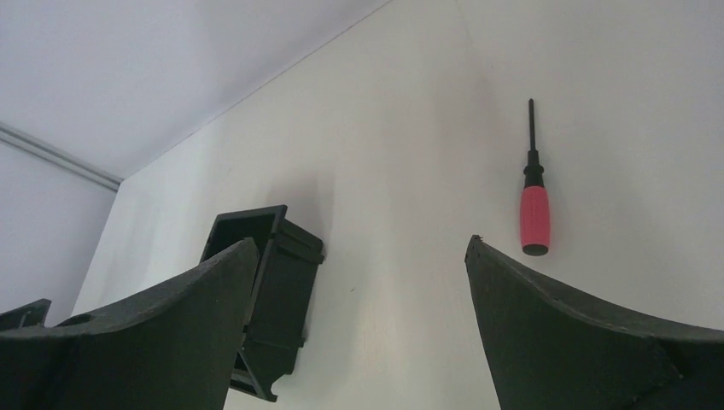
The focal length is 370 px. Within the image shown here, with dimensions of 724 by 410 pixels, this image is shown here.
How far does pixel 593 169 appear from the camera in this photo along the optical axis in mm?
280

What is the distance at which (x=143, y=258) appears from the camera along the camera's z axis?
2.125 ft

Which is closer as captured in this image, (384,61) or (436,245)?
(436,245)

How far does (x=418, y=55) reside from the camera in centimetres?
45.2

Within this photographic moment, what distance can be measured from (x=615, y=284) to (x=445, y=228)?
0.13 metres

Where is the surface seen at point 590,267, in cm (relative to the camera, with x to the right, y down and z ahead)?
(15.7, 4.4, 25.4)

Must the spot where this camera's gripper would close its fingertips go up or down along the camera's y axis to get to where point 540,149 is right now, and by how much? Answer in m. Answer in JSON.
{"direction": "up", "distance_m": 0.065}

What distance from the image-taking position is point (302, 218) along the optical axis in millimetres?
446

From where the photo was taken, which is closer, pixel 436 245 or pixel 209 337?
pixel 209 337

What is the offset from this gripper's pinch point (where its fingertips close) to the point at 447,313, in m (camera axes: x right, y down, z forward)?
(0.068, 0.070, 0.148)

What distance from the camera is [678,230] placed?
0.773 feet

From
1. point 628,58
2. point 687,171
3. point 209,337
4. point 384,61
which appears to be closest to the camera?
point 209,337

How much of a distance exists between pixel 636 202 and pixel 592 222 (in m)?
0.03

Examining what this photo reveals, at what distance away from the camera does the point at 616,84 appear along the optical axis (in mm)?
298

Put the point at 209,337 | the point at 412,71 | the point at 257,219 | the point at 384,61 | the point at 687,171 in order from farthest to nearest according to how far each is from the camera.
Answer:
the point at 384,61
the point at 412,71
the point at 257,219
the point at 687,171
the point at 209,337

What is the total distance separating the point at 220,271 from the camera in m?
0.11

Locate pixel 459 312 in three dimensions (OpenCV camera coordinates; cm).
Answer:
(7.5, 8.5, 29.2)

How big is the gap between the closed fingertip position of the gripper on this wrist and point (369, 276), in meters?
0.21

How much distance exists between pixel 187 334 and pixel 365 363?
257mm

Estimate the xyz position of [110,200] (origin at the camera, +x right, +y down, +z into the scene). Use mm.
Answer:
(-652, -12, 934)

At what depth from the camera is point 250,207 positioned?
0.52 metres

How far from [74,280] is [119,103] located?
16.10 inches

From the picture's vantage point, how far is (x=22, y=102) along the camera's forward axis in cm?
74.3

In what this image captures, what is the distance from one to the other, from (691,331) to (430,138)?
337mm

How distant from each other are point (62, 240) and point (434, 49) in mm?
898

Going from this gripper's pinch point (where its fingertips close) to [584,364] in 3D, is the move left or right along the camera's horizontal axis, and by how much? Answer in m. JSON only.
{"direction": "right", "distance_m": 0.044}

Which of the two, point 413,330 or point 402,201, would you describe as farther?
point 402,201
